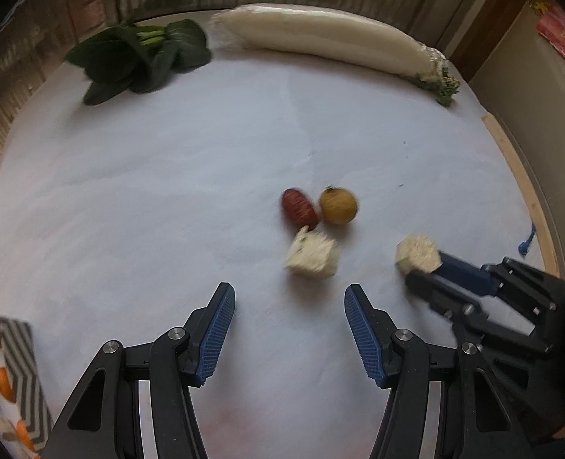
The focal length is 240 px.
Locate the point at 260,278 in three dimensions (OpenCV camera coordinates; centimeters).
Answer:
(-1.3, 2.8, 13.4)

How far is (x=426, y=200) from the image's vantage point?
173mm

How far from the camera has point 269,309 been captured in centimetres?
12.8

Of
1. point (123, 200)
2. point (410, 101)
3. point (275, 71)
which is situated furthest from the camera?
point (410, 101)

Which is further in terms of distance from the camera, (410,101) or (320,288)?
(410,101)

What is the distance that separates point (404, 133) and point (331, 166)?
0.102 meters

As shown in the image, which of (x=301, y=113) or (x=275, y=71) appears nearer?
(x=301, y=113)

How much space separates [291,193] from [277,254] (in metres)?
0.037

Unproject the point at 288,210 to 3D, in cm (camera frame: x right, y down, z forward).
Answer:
(0.3, -1.1, 13.8)

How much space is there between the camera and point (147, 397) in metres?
0.096

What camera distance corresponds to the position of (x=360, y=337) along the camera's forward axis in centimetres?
9.0

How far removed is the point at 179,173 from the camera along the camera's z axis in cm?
15.1

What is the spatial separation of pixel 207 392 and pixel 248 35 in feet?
1.050

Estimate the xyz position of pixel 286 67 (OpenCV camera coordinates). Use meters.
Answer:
(0.003, -0.175, 0.212)

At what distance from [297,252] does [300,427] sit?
0.106 meters

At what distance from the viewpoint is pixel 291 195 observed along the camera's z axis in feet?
0.454

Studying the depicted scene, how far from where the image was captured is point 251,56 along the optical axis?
0.214 meters

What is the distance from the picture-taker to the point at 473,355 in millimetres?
55

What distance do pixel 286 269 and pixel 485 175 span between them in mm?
274

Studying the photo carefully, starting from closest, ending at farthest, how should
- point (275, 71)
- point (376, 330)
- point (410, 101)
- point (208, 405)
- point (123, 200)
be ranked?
1. point (376, 330)
2. point (208, 405)
3. point (123, 200)
4. point (275, 71)
5. point (410, 101)

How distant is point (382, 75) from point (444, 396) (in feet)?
1.075

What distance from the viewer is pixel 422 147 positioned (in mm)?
197

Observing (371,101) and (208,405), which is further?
(371,101)
